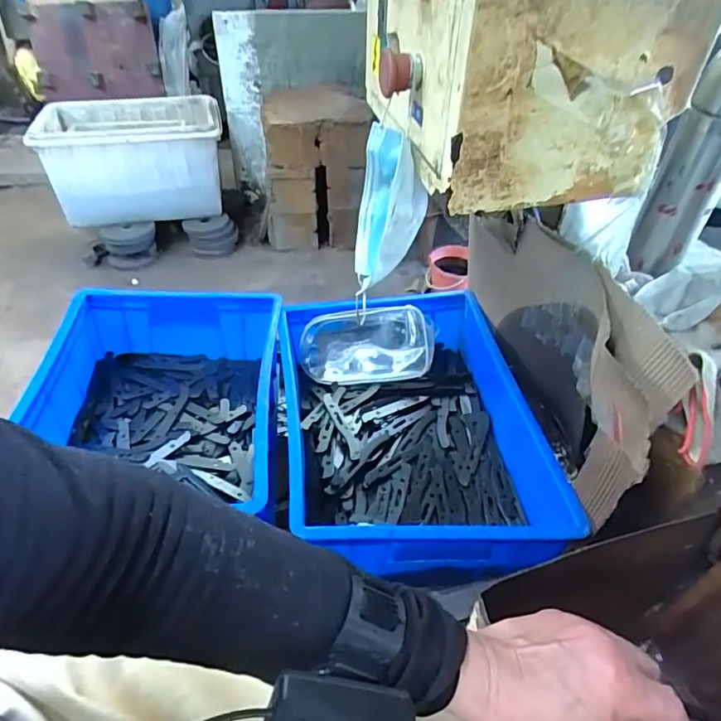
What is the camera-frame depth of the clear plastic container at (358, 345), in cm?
80.1
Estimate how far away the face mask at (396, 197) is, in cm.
54.2
